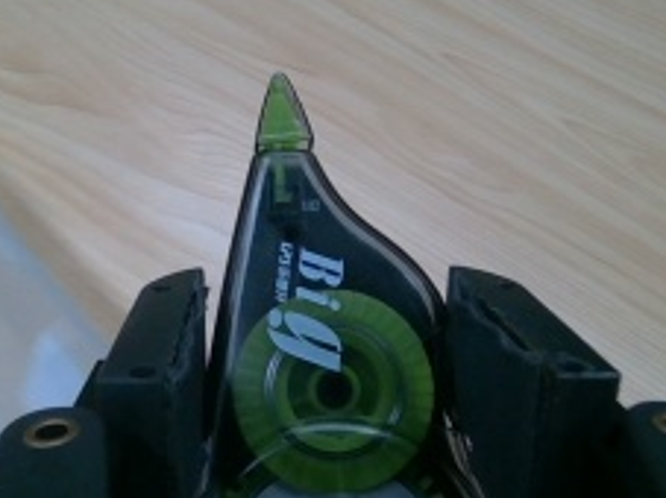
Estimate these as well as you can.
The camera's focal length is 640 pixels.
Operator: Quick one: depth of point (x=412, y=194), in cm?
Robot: 30.5 cm
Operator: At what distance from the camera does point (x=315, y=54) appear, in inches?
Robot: 14.1 in
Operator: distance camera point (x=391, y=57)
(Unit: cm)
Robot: 36.3 cm
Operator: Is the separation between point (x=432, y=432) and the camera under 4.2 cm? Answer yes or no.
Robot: No
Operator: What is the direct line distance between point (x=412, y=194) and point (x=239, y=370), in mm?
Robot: 226 mm
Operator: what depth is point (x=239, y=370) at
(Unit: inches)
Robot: 3.5 in
